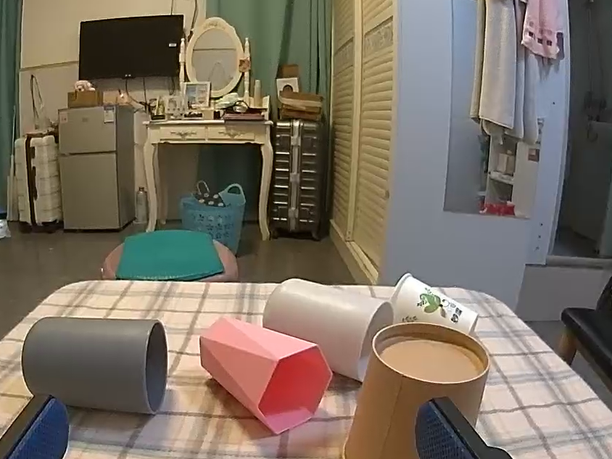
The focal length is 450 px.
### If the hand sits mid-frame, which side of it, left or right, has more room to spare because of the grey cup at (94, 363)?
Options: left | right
right

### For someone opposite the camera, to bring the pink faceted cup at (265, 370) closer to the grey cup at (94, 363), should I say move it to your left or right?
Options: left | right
right

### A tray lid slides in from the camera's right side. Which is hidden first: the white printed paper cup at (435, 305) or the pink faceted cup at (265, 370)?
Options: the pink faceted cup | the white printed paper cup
the white printed paper cup

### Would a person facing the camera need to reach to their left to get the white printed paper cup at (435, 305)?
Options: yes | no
yes

